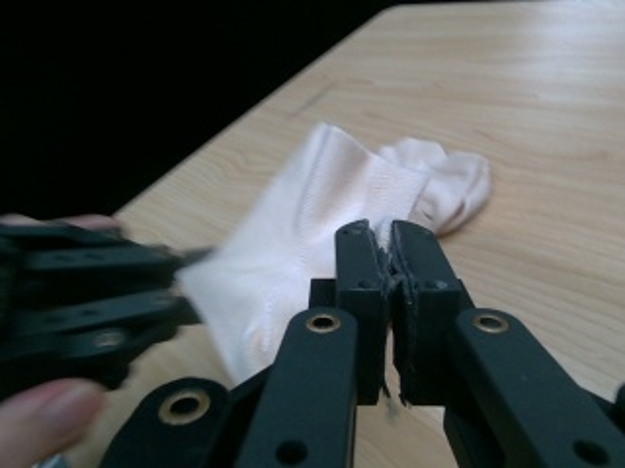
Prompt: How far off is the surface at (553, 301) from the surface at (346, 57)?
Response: 16.5 in

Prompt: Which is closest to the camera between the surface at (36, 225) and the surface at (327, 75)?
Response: The surface at (36, 225)

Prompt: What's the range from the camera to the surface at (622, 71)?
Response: 12.5 in

